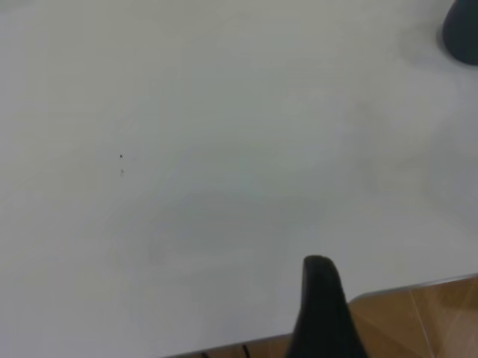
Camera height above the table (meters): 0.466
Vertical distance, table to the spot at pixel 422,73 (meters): 0.000
